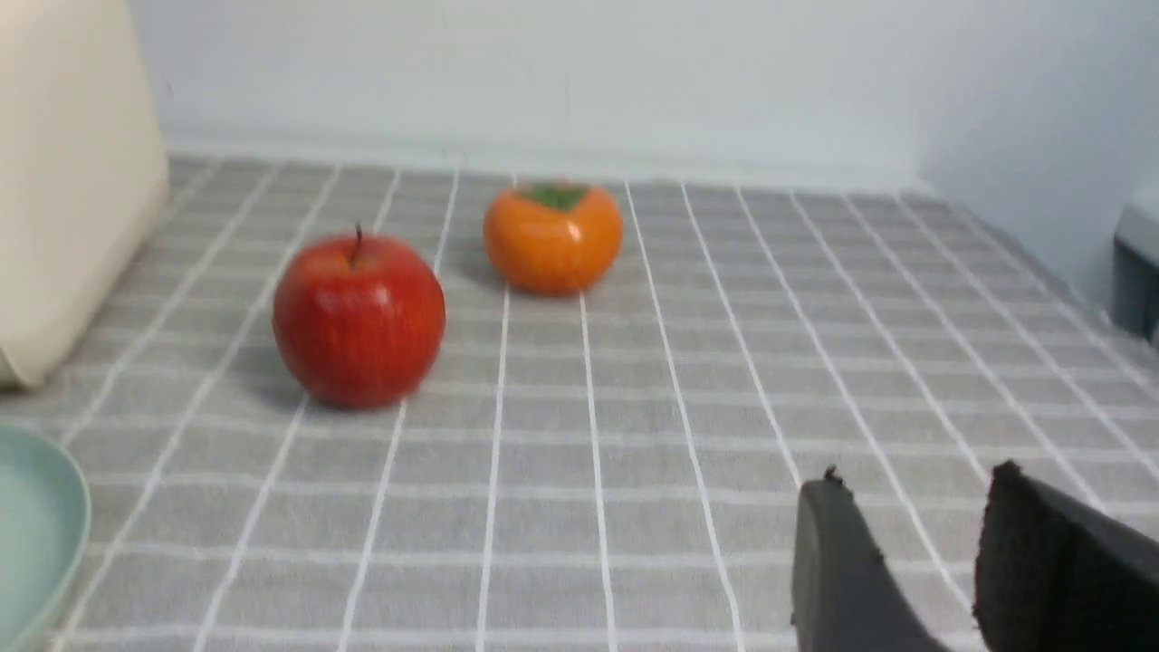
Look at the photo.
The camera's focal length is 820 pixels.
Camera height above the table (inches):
9.8
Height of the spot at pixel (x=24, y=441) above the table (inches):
0.7
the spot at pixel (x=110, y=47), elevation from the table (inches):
5.3
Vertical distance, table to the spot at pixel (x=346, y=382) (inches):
1.0
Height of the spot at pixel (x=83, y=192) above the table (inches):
3.1
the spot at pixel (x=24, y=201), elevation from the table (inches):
3.8
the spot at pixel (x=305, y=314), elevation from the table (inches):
2.2
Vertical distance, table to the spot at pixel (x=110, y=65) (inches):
4.9
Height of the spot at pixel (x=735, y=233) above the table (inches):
0.0
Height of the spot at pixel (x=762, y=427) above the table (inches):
0.0
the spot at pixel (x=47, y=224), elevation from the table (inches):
3.2
